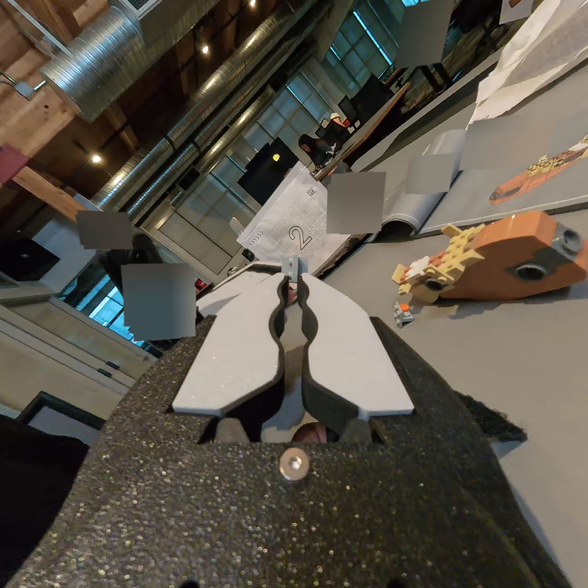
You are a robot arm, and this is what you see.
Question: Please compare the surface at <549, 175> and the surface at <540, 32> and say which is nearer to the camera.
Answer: The surface at <549, 175>

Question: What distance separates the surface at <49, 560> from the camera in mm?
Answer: 41 mm

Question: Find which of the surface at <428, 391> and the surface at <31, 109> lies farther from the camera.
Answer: The surface at <31, 109>

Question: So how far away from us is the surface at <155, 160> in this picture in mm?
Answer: 4276 mm

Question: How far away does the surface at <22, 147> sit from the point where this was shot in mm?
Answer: 2374 mm

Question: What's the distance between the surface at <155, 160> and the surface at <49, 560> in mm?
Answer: 5393 mm

